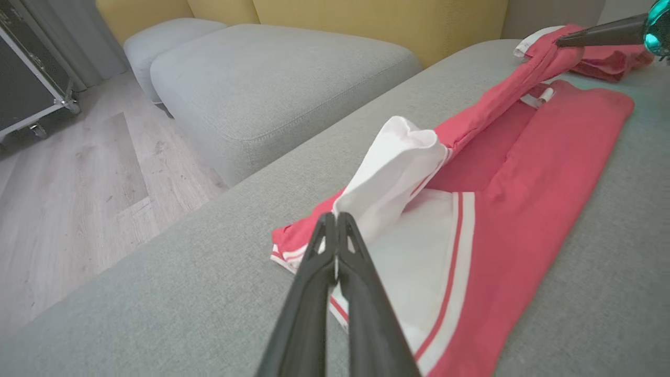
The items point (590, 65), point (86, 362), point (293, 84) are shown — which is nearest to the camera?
point (86, 362)

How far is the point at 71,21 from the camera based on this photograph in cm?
214.3

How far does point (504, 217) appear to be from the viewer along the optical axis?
0.675 feet

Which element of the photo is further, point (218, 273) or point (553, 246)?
point (218, 273)

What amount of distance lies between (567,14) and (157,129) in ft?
5.791

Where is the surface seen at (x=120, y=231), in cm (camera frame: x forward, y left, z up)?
(86.9, 75.0, -11.3)

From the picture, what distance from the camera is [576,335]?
0.513ft

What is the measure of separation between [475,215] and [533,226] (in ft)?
0.139

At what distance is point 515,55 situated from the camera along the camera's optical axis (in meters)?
0.441

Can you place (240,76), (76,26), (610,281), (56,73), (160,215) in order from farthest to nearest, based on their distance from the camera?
(76,26) → (56,73) → (160,215) → (240,76) → (610,281)

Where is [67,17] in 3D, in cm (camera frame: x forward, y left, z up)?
(211.1, 240.9, 164.0)

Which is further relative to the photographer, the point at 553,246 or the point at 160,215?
the point at 160,215

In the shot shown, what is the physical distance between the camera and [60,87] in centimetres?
169.3

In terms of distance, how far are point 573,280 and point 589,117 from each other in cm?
21.2

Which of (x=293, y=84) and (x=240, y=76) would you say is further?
(x=240, y=76)

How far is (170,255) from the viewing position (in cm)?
27.2

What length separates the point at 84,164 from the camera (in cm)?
126.7

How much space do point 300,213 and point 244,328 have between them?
114 mm

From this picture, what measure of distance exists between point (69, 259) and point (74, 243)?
3.10 inches

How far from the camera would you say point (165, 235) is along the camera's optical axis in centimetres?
30.6

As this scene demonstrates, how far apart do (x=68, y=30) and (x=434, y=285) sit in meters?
3.575

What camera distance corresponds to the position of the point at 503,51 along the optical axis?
1.564 feet

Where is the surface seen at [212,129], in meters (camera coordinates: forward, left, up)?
(0.560, 0.270, 0.154)
